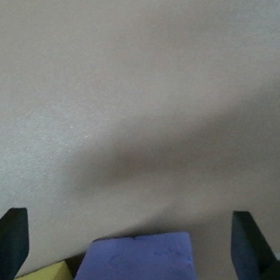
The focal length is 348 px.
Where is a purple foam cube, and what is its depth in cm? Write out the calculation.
Location: (131, 272)
Edge pixels: (78, 270), (195, 270)
Apparent size = 195 - 78 = 117 px
True size ≈ 6.0 cm
Depth = focal length * true size / apparent size = 348 * 6.0 / 117 = 17.8 cm
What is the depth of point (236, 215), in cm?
14.4
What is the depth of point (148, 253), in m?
0.185
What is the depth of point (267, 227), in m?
0.204
